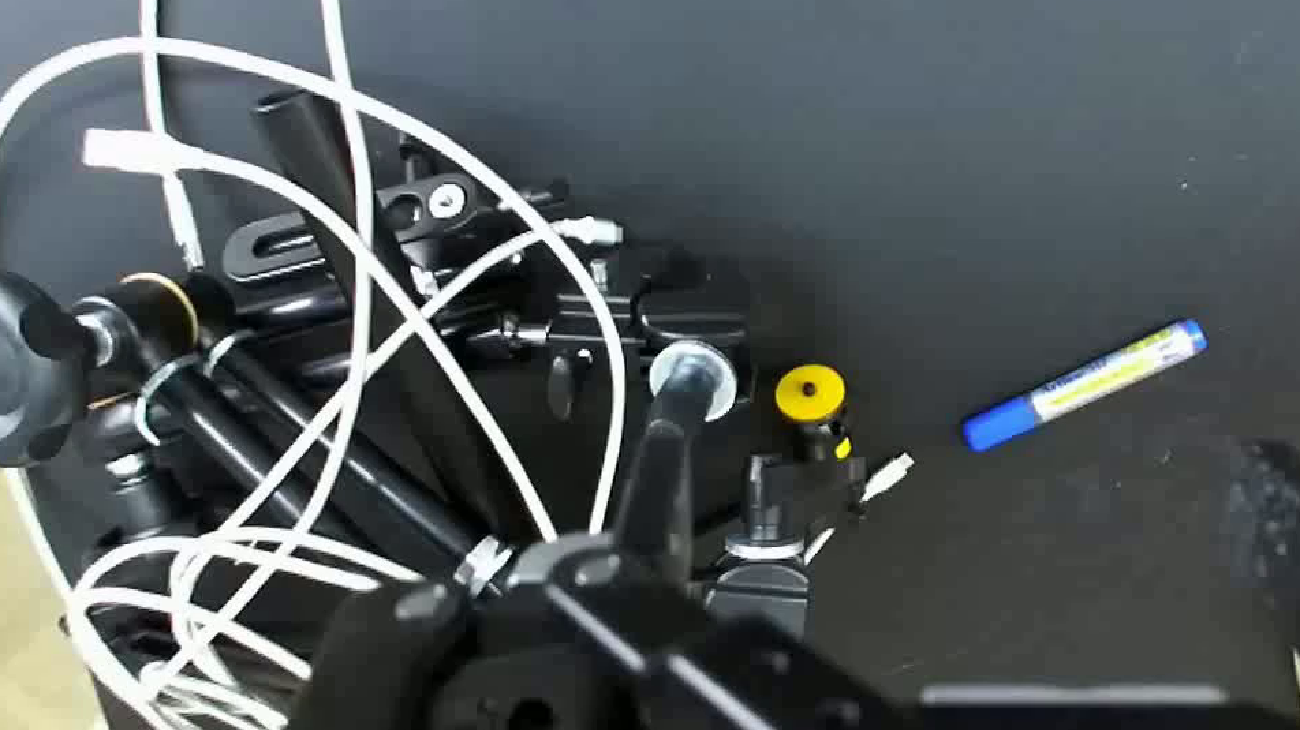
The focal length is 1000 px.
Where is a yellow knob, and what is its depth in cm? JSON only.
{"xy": [810, 388], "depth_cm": 49.0}
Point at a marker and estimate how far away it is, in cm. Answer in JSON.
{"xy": [1175, 343], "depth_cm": 51.8}
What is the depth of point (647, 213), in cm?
48.1
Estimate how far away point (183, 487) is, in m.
0.517
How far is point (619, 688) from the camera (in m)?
0.104
